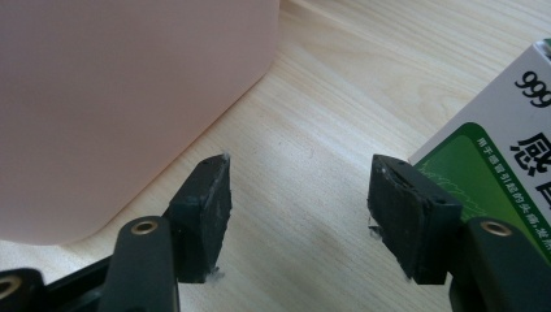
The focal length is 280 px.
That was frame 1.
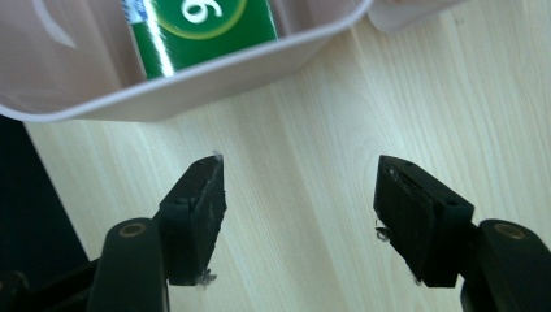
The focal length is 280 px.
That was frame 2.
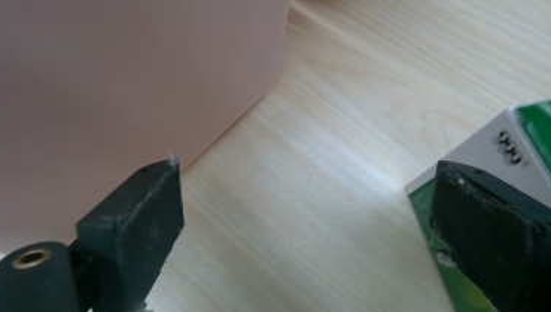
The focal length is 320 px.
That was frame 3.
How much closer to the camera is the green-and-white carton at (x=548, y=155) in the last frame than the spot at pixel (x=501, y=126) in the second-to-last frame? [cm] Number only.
17.2

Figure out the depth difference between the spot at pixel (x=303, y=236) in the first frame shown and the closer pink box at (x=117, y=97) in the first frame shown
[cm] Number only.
3.8

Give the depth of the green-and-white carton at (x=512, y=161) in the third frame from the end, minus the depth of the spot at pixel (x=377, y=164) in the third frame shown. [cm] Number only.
-8.3

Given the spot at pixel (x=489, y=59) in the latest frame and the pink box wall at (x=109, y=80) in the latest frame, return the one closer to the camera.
pink box wall at (x=109, y=80) in the latest frame

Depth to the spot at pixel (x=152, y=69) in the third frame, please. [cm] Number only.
9.8

